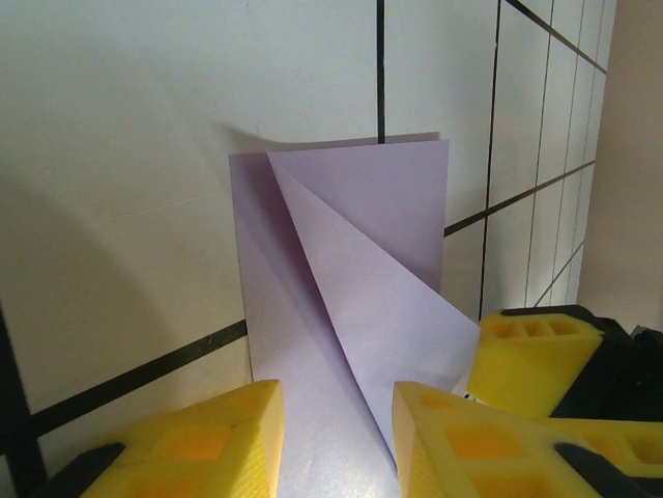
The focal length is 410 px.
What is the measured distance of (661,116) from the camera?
492 millimetres

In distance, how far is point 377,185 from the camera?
0.125 metres

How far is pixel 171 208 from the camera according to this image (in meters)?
0.073

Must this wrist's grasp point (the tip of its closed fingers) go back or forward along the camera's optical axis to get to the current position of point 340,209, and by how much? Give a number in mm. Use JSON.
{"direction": "forward", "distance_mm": 18}

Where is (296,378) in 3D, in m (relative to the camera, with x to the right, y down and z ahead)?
(-0.009, 0.033, 0.108)

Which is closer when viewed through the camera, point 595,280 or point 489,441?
point 489,441

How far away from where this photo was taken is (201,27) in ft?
0.239

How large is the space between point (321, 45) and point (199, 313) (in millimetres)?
68

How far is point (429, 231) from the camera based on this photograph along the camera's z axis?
15.8cm

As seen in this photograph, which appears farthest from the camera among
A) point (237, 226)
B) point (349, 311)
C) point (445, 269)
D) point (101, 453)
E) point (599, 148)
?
point (599, 148)

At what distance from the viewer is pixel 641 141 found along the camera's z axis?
0.508 meters

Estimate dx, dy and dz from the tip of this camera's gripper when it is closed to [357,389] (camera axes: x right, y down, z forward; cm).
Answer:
(0.8, 1.1, 3.9)

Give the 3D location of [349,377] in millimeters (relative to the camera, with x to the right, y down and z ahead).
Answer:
(6, 39, 128)

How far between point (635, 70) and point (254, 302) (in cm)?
60.7

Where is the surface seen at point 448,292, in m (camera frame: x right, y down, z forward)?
(0.053, 0.018, 0.182)

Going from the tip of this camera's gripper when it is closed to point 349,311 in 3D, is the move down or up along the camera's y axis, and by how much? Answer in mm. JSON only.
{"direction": "up", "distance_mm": 18}

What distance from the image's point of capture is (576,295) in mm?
545

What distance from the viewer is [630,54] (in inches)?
19.48

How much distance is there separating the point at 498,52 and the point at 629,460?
170 millimetres

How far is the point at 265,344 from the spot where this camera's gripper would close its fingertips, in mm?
21

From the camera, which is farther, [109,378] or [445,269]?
[445,269]

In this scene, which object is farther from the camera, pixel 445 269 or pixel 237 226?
pixel 445 269

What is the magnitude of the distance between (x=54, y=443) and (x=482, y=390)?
0.519ft

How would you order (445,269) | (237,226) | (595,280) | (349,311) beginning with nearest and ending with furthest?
(237,226)
(349,311)
(445,269)
(595,280)

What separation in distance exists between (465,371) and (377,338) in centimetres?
6.3

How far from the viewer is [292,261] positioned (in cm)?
10.0

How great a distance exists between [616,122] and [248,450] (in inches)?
24.58
